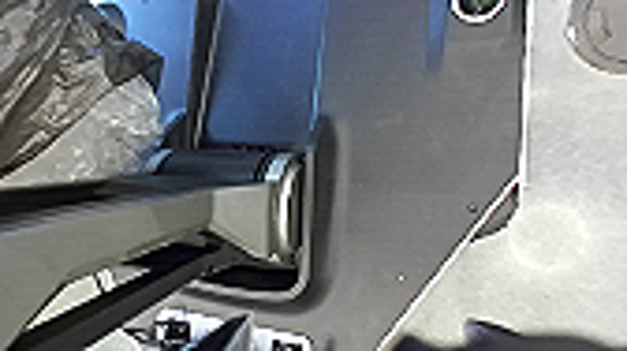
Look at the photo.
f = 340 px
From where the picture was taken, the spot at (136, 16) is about 49.7 cm away.
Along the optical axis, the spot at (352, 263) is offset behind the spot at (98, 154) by 15.0 cm.
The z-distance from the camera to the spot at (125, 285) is 20.9 cm.
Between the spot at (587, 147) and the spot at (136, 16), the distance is 74.4 cm.
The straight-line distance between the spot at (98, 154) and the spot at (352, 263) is 32.6 cm.
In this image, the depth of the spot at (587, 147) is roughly 55.9 cm.
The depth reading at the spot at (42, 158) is 27.6 cm.
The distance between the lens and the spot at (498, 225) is 36.3 cm.
